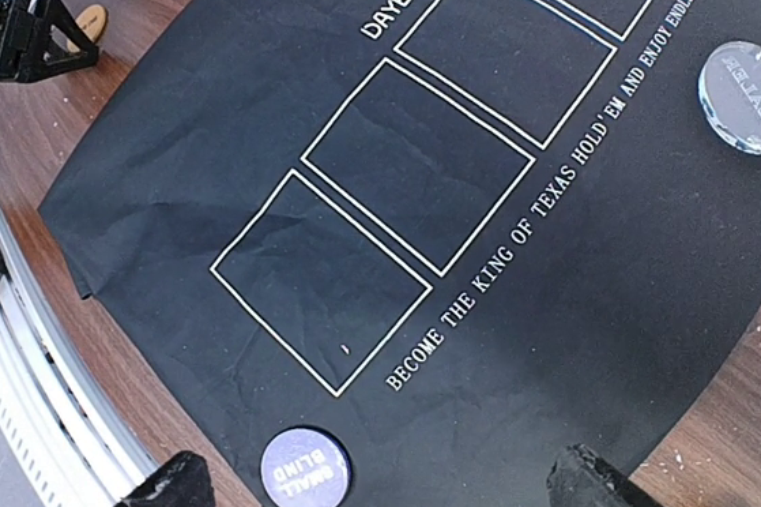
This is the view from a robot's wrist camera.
Current distance from fingertips to the purple disc located at (305, 466)? Report lengths in inches.
5.4
